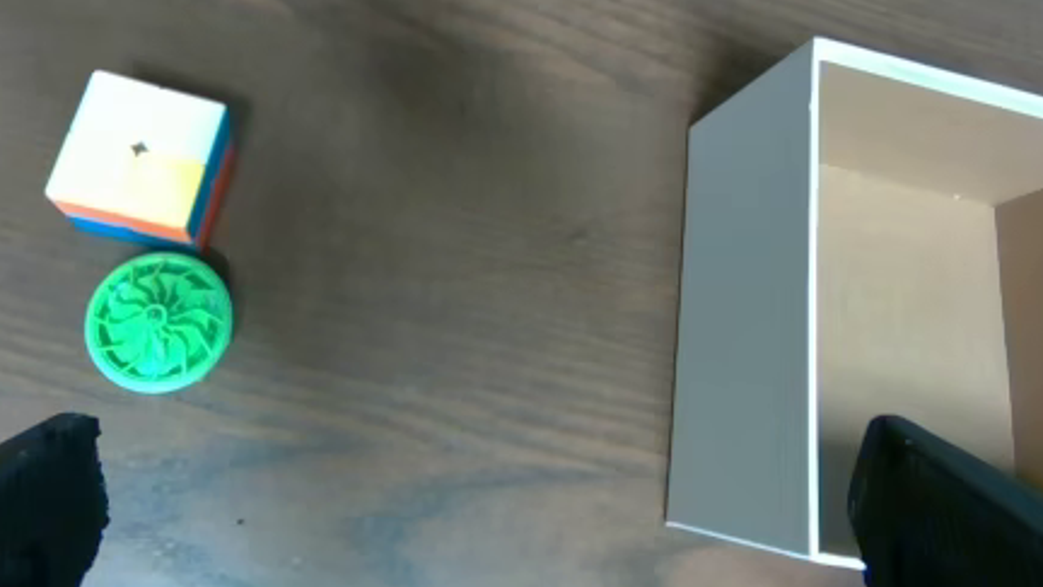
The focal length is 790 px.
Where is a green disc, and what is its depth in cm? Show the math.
Location: (158, 312)
Edges: (106, 375), (210, 270)
Apparent size = sqrt((210 - 106)^2 + (375 - 270)^2) = 148 px
Real size: about 5.1 cm
Distance from the camera = focal length * real size / apparent size = 790 * 5.1 / 148 = 27.2 cm
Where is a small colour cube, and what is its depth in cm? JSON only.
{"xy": [136, 182], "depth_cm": 27.6}
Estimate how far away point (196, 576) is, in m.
0.289
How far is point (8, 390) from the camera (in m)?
0.293
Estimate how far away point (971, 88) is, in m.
0.314
